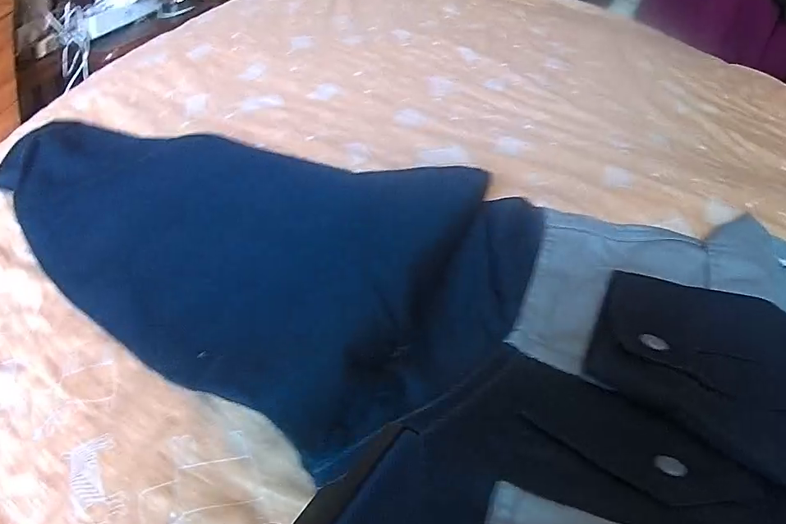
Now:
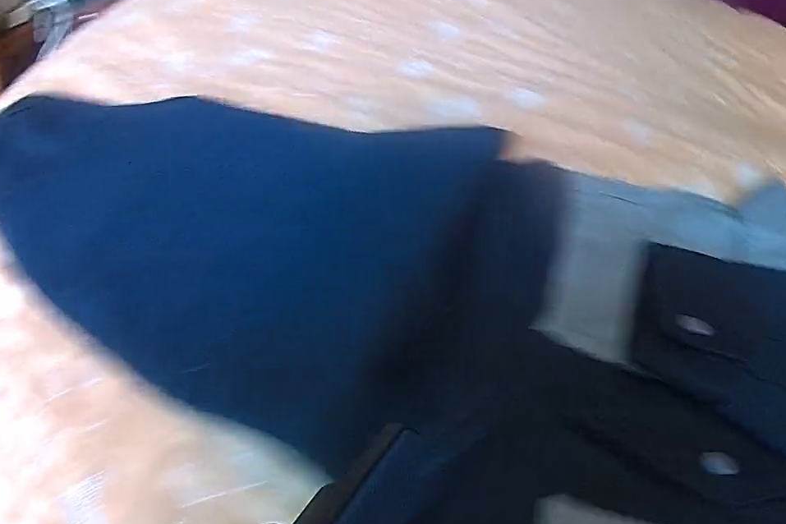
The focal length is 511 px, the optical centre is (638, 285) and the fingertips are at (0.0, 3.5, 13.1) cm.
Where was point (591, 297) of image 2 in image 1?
[559, 318]
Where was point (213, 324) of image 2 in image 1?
[216, 321]
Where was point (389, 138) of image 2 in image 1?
[380, 177]
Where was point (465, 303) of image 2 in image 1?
[441, 317]
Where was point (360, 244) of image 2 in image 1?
[349, 263]
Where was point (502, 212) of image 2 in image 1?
[480, 243]
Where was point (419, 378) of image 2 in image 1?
[396, 378]
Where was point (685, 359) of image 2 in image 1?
[645, 373]
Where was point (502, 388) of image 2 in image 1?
[470, 391]
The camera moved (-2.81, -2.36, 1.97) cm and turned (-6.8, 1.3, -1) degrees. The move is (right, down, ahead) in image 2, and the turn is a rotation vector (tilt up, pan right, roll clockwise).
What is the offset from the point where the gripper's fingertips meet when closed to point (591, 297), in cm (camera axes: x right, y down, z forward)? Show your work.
In image 1: (559, 318)
Lens distortion: small
Without the rotation = (559, 318) rotated by (6.8, -1.3, 1) degrees = (547, 256)
Shift in x = 547 − 591 = -44 px
Pixels from centre = 547 − 638 = -91 px
Depth = (focal length × move right − pixels from centre × move ahead) ÷ shift = (511 × (-2.81) − (-91) × 1.97) ÷ (-44) = (-1435.91 − (-179.27)) ÷ (-44) = -1256.64 ÷ (-44) = 28.6 cm
Right of the camera = (x − centre x) × depth ÷ focal length = (591 − 638) × 28.6 ÷ 511 = -2.6 cm
Down from the camera = (y − centre y) × depth ÷ focal length = (297 − 285) × 28.6 ÷ 511 = 0.7 cm
Offset = (right, down, depth) − fingertips = (-2.6, 0.7, 28.6) − (0.0, 3.5, 13.1) = (-2.6, -2.8, 15.5) cm
Between the fingers? no
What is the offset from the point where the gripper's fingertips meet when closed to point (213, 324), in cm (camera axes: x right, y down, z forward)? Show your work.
In image 1: (216, 321)
Lens distortion: large, but it mostly cancels out here
Without the rotation = (216, 321) rotated by (6.8, -1.3, 1) degrees = (196, 253)
Shift in y = 253 − 324 = -71 px
Pixels from centre = 253 − 285 = -32 px
Depth = (focal length × move down − pixels from centre × move ahead) ÷ shift = (511 × (-2.36) − (-32) × 1.97) ÷ (-71) = (-1205.96 − (-63.04)) ÷ (-71) = -1142.92 ÷ (-71) = 16.1 cm
Right of the camera ≈ -18.2 cm
Down from the camera ≈ 1.7 cm
Offset = (right, down, depth) − fingertips = (-18.2, 1.7, 16.1) − (0.0, 3.5, 13.1) = (-18.2, -1.8, 3.0) cm
Between the fingers? no
